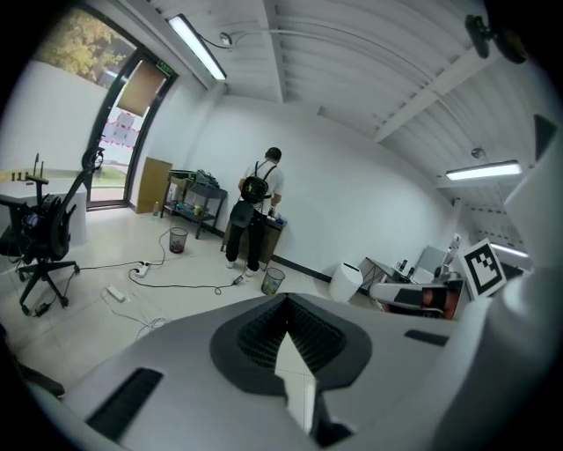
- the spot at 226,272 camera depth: 150.4 cm
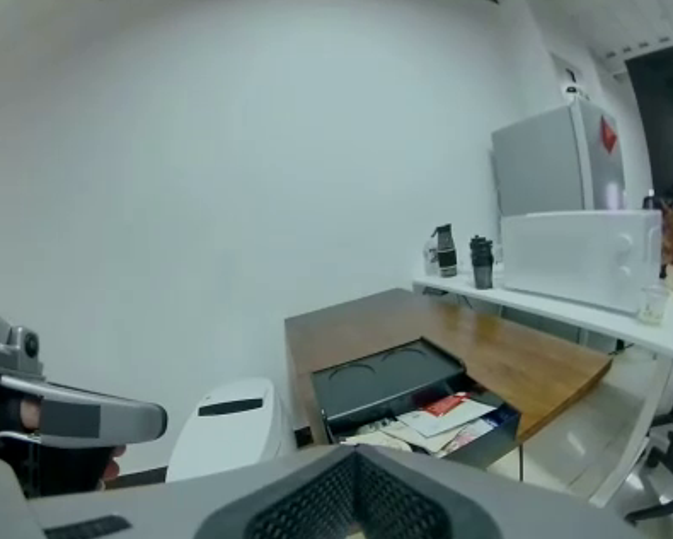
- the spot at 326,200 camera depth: 117.6 cm
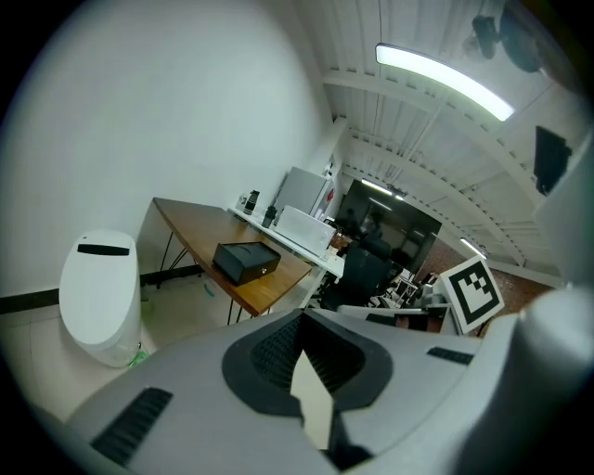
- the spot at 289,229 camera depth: 115.6 cm
